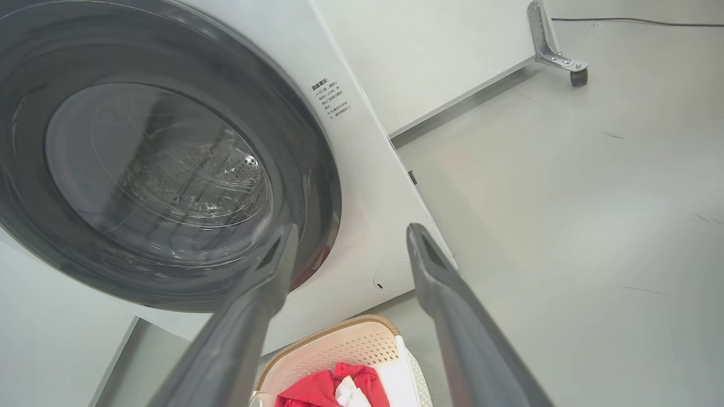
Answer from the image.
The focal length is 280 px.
Check the photo: how much farther is the surface at (631,349) than the surface at (215,22) (mm)? A rough figure will do.
94
What distance separates the surface at (215,22) from the surface at (102,126) (mm)? A rough figure will do.
218
The surface at (70,23) is how far from the surface at (630,358) (mm)? A rough figure will do.
755
Who is nearer to the camera, the surface at (630,358) or the surface at (70,23)?
surface at (70,23)
Of the two, the surface at (658,91) and the surface at (544,86), which one is farther back?
surface at (544,86)
